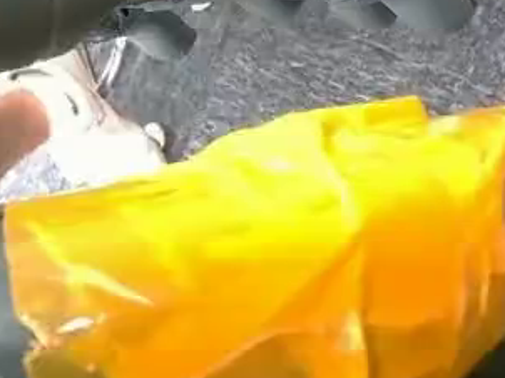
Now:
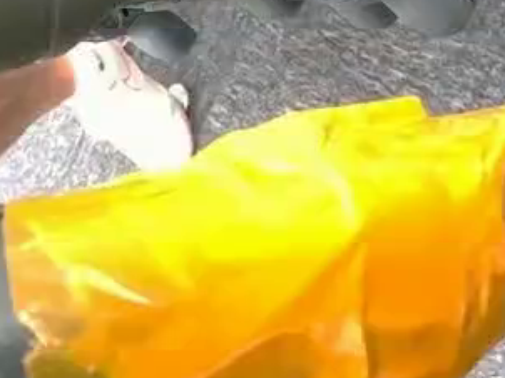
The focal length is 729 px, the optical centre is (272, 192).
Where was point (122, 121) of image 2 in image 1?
[100, 162]
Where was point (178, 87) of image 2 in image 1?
[153, 126]
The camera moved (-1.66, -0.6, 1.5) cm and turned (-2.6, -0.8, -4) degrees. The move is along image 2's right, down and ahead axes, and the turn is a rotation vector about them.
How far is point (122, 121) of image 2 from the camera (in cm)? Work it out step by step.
Same point in image 1: (100, 162)
Lens distortion: small
With the camera's turn undone = (100, 162) rotated by (2.6, 0.8, 4) degrees = (114, 117)
Parallax in x = 114 - 122 = -8 px, too small to triangulate
Depth by eye ≈ 105.1 cm
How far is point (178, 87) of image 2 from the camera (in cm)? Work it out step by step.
Same point in image 1: (153, 126)
Lens distortion: small
With the camera's turn undone = (153, 126) rotated by (2.6, 0.8, 4) degrees = (169, 85)
Parallax in x = 169 - 178 = -9 px, too small to triangulate
Depth by eye ≈ 112.4 cm
